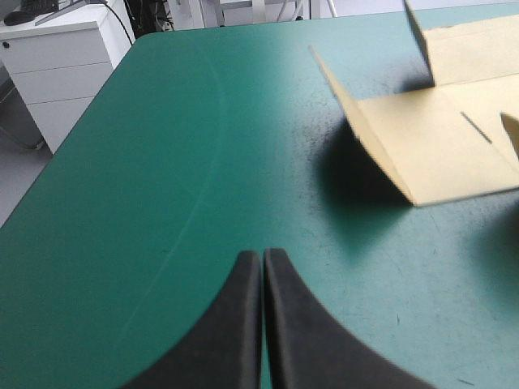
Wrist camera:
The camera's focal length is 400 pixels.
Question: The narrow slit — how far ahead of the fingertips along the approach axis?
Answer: The fingertips would draw level with the narrow slit after a forward move of 34.7cm.

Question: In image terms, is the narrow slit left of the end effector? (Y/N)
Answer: N.

